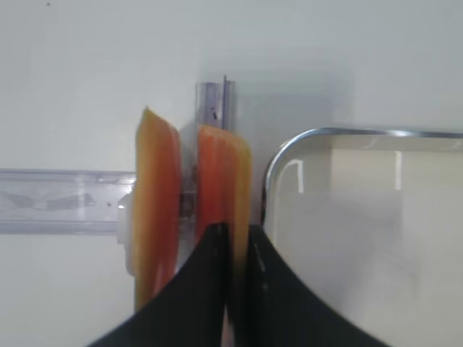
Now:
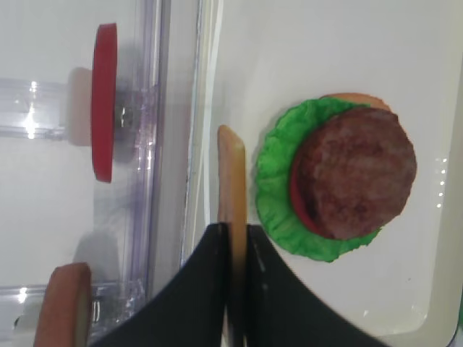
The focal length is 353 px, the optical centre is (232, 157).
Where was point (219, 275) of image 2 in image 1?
on the gripper
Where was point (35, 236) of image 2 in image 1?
out of view
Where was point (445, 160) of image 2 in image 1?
out of view
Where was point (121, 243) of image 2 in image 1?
out of view
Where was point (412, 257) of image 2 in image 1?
out of view
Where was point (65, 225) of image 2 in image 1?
out of view
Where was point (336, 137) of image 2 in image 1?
out of view
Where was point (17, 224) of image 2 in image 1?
out of view
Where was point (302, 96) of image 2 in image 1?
out of view
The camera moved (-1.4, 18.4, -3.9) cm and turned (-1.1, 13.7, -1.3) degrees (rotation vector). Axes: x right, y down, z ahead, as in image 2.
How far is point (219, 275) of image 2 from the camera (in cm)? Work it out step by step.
In image 1: it moves with the camera, so can't triangulate
Estimated depth ≈ 8.8 cm
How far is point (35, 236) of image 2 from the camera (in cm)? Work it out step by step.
In image 1: out of view, so can't triangulate
Estimated depth ≈ 22.4 cm
